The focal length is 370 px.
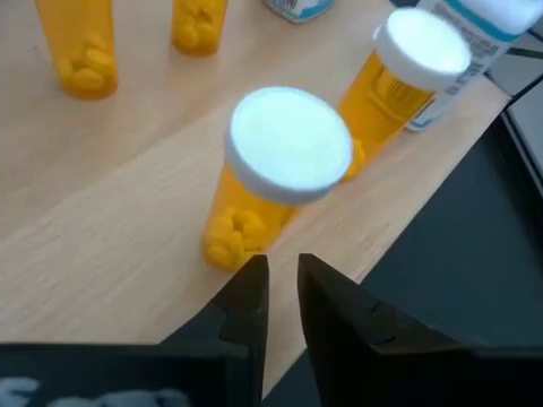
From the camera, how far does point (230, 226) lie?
0.099 m

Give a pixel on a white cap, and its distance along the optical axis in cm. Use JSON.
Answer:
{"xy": [273, 172], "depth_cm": 7.0}

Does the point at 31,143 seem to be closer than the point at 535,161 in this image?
Yes

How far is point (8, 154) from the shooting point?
11.8 cm

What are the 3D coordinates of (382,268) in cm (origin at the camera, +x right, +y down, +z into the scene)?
(9.2, 5.4, 31.2)

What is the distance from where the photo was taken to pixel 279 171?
71mm

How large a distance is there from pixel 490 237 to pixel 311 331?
33.6 cm

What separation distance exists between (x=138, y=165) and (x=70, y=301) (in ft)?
0.169

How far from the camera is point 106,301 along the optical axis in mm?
106

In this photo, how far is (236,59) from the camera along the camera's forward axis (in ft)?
0.554

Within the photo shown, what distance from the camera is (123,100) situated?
5.54 inches

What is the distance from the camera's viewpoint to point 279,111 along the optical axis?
77mm

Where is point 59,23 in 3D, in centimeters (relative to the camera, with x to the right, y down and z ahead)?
(-6.8, -5.8, 11.1)

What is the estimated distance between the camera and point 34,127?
0.125m

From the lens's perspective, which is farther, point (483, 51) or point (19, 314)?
point (483, 51)

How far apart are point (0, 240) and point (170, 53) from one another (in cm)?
10.2

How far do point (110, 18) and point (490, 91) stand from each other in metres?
0.200
